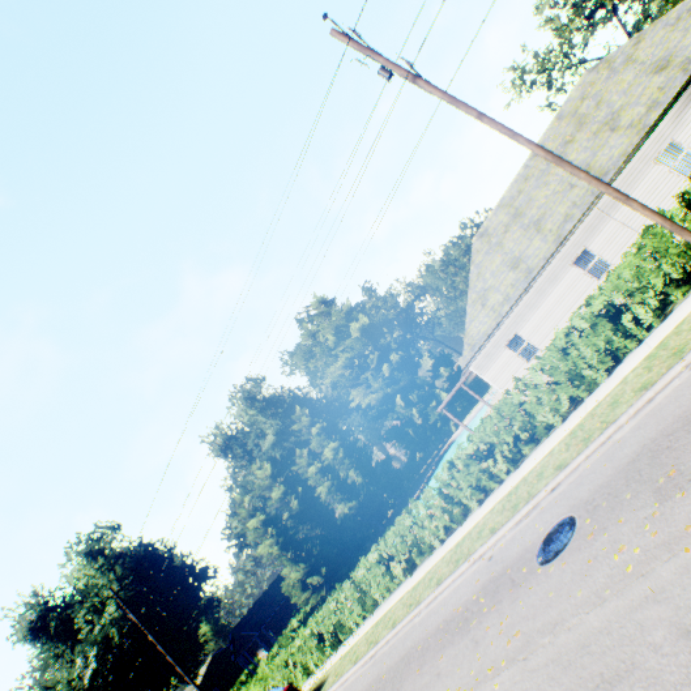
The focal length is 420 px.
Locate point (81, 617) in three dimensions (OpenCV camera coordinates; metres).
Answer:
(-23.40, 24.25, 37.82)

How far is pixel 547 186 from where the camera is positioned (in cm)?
2121

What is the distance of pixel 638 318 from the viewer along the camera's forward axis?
11.5m

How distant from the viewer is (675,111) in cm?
1642

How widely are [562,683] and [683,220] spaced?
10421 millimetres

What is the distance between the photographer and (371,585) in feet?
58.9

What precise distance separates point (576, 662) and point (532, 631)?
1428mm

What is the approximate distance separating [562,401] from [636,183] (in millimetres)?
11826

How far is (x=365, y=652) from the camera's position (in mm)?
14255

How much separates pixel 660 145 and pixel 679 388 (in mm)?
14620

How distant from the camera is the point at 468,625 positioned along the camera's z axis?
8.64 m

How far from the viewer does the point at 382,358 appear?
53.3 metres

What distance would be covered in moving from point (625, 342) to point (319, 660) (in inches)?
779

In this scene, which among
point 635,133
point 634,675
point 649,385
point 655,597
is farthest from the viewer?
point 635,133

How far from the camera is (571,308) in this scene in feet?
64.7

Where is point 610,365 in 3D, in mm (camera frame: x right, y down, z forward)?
(7381, 553, 11310)

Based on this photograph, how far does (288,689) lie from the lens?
16.5 meters

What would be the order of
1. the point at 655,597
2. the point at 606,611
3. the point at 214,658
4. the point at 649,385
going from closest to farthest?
the point at 655,597
the point at 606,611
the point at 649,385
the point at 214,658

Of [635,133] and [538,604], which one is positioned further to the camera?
[635,133]

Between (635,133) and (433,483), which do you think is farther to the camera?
(433,483)

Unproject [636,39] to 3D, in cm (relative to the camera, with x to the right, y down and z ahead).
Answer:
(1346, -1406, 1896)

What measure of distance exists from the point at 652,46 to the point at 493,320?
13588mm
